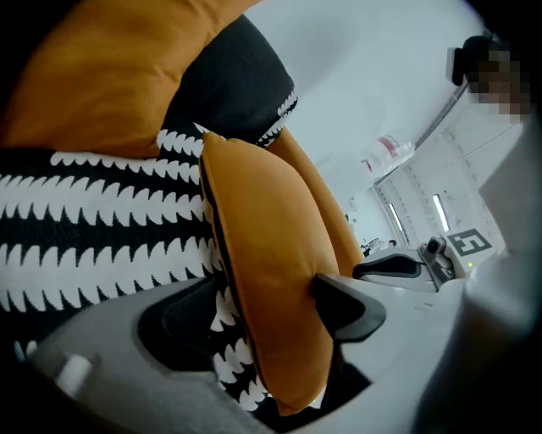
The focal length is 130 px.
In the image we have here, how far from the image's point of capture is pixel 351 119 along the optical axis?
0.553 meters

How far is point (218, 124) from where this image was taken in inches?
9.94

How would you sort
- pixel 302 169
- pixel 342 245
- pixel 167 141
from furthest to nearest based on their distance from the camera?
pixel 302 169
pixel 342 245
pixel 167 141

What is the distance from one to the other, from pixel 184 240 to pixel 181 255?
0.054 ft

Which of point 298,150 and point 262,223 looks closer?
point 262,223

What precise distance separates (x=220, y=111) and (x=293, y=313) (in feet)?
1.207

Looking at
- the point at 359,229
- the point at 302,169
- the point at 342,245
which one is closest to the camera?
the point at 342,245

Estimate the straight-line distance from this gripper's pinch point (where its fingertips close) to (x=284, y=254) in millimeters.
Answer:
30

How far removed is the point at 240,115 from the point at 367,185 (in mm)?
848

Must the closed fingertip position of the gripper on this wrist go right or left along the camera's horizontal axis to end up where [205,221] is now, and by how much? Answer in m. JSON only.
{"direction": "left", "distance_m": 0.090}

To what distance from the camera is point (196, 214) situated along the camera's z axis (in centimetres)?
14.7

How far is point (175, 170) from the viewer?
149 millimetres

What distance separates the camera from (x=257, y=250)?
8.8 cm

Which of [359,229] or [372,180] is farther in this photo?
[359,229]

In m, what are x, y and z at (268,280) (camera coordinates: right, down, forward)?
(-0.001, 0.046, 0.084)

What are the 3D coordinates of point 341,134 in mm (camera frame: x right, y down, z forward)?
(455, -518, 665)

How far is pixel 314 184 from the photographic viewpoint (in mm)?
324

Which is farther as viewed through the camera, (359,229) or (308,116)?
(359,229)

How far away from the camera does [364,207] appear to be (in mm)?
4569

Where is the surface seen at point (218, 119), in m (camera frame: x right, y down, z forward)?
(-0.120, -0.224, 0.241)

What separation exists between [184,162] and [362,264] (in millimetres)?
293

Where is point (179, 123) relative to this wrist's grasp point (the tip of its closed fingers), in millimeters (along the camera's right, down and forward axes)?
(-174, -224, 65)

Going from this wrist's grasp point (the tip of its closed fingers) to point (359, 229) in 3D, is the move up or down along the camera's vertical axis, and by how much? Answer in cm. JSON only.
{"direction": "down", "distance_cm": 51.9}

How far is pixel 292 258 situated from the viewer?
0.308ft

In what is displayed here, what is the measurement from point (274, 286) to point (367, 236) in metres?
6.104

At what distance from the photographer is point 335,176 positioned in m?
0.813
